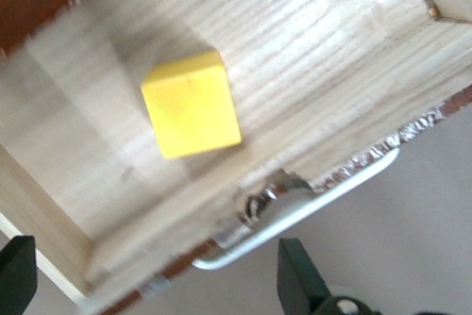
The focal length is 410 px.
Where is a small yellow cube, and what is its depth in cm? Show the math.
Location: (187, 96)
Edge pixels: (150, 116), (230, 96)
Apparent span = √((230 − 150)² + (116 − 96)²) = 82 px
Actual span ≈ 4.8 cm
Distance = focal length × actual span ÷ apparent span = 410 × 4.8 ÷ 82 = 24.0 cm
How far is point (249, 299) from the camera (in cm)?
46.5
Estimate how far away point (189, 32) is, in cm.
28.0
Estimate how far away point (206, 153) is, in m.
0.303
